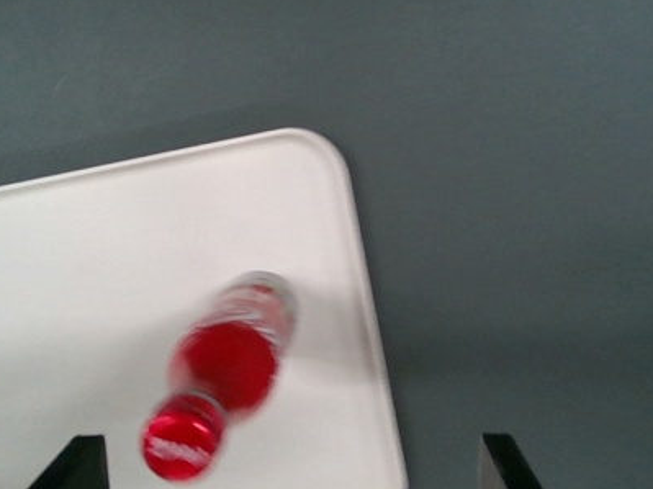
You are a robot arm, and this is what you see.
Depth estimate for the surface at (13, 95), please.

approximately 38.9 cm

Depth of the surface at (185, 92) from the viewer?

approximately 38.7 cm

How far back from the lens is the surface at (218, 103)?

approximately 38.8 cm

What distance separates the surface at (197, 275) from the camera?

approximately 40.2 cm

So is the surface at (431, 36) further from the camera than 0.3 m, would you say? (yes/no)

yes

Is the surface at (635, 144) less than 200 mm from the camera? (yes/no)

no

